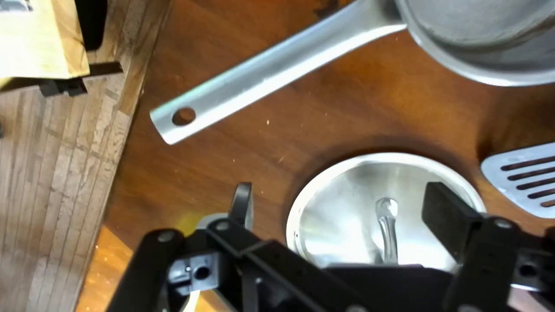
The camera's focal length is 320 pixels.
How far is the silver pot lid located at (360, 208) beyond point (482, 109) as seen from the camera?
1.9 inches
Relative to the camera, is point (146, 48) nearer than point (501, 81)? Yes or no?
No
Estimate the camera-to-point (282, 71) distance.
7.1 inches
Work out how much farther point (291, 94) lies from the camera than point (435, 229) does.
5.1 inches
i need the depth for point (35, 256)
60.2 inches
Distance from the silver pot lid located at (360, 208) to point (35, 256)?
70.8 inches
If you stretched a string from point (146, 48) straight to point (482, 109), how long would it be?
40.9 inches
